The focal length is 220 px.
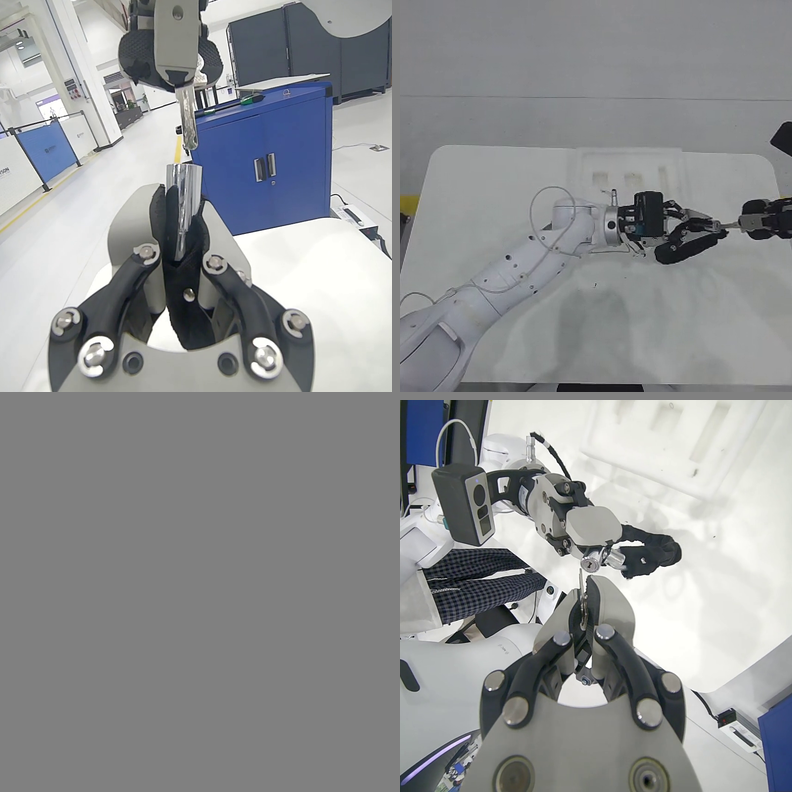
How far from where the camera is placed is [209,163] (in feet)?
3.360

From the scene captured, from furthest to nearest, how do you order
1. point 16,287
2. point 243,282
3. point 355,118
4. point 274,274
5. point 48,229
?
1. point 355,118
2. point 48,229
3. point 16,287
4. point 274,274
5. point 243,282

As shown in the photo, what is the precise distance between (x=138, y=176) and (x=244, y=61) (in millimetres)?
2442

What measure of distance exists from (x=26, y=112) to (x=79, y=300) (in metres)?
6.241

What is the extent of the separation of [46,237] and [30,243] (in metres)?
0.183

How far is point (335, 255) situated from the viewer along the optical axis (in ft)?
1.355

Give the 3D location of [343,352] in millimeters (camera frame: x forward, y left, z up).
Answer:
(270, -191, -201)

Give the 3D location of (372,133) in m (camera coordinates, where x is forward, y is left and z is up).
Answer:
(2.528, -1.981, 0.705)

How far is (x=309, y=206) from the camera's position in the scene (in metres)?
1.149

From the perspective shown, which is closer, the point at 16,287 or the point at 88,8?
the point at 16,287

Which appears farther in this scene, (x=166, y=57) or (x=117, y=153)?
(x=117, y=153)

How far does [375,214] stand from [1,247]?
11.450 ft

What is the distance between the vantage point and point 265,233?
514 millimetres

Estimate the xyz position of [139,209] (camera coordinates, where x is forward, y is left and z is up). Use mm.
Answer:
(103, 26, -6)

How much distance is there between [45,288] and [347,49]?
197.27 inches

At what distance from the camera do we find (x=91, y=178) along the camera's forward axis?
3920mm

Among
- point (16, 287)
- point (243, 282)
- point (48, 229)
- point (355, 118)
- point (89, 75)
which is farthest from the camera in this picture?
point (89, 75)

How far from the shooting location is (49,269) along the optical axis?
168.2 cm

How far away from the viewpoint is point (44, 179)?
12.702 ft

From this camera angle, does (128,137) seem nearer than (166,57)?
No

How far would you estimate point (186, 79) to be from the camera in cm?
11.6

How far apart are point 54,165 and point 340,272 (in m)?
4.936

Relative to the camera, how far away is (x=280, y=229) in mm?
519
